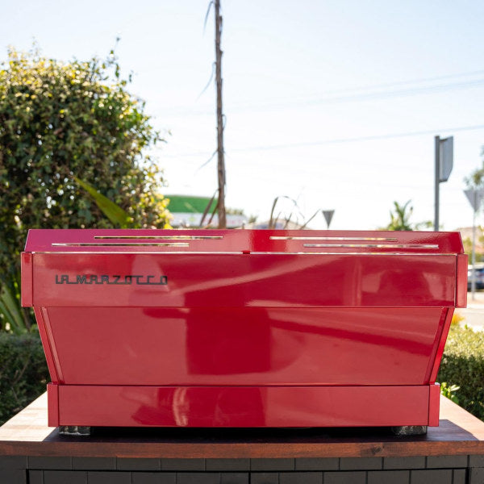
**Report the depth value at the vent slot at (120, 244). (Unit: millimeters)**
Roughly 1625 mm

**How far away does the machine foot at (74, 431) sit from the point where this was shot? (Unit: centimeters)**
Roughly 170.3 cm

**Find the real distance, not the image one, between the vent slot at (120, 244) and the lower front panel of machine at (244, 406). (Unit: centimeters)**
Roughly 44.2 cm

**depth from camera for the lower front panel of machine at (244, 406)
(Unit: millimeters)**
Roughly 1653 mm

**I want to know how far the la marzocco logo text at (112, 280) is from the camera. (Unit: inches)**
Roughly 63.6 in

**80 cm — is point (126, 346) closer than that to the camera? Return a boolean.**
False

